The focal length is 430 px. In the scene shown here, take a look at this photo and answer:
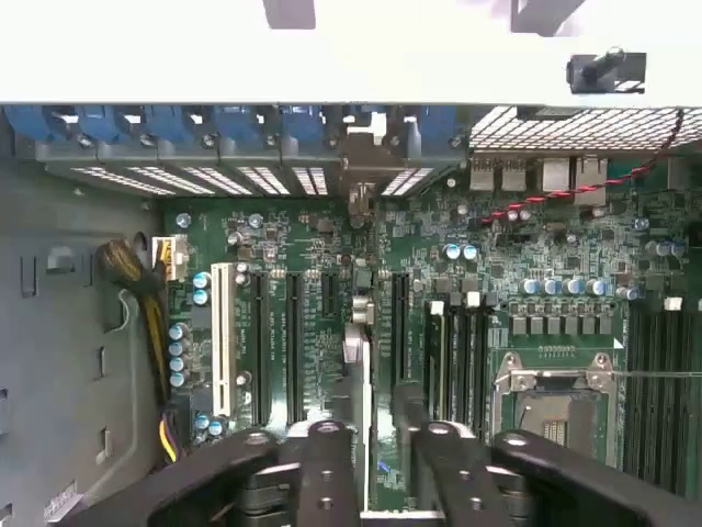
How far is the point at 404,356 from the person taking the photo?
9.96 inches

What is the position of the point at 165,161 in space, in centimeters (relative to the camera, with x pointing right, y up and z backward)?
(-6.2, 3.6, -14.5)

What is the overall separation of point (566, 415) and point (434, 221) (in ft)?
0.462

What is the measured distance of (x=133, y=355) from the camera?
0.737ft

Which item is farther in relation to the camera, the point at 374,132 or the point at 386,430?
the point at 386,430

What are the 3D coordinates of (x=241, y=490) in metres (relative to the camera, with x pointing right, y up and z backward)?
(-0.024, -0.048, -0.093)

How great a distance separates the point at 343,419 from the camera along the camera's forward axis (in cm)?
12.2

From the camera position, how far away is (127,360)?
0.717 ft

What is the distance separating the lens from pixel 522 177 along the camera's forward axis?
0.236 m

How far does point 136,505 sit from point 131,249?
0.445 feet

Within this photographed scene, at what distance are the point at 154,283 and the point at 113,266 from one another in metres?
0.019

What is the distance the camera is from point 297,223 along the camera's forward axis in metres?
0.250

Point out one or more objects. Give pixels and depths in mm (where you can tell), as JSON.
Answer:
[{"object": "gpu", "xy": [353, 354]}, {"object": "processor socket", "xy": [561, 395], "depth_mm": 256}, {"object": "motherboard", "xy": [318, 328], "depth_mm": 252}]

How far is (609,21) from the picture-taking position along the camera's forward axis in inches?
10.48

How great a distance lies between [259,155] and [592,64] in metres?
0.097

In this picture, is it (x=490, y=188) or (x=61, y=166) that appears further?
(x=490, y=188)

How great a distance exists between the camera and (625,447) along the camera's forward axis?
0.260 m

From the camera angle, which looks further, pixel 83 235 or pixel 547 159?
pixel 547 159
